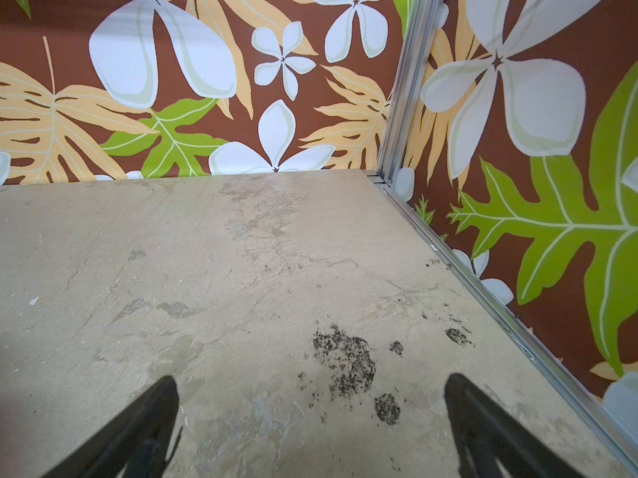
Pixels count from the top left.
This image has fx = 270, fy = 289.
Prompt: Given 64 centimetres, is the surface at x=280, y=213 nearer the camera than that? Write 1 for yes and 0 for no.
Response: 1

Prompt: How far is the surface at x=480, y=50 from where the picture was taken? Round it.
Response: 34 centimetres

Prompt: What's the depth to the surface at x=578, y=27? Round it.
Response: 24 centimetres

Prompt: Which has the larger distance to the camera, the surface at x=440, y=321 or the surface at x=476, y=379?
Response: the surface at x=440, y=321

Prompt: What depth does the camera see the surface at x=485, y=310 at? Round it.
Response: 27 centimetres

Prompt: Estimate the camera's range to the surface at x=375, y=100. Round it.
Response: 48 centimetres

Prompt: Distance, the surface at x=476, y=379 to the surface at x=440, y=321? Round it.
Response: 5 centimetres

Prompt: How far is the surface at x=578, y=27 to the surface at x=375, y=100? Round it.
Response: 28 centimetres

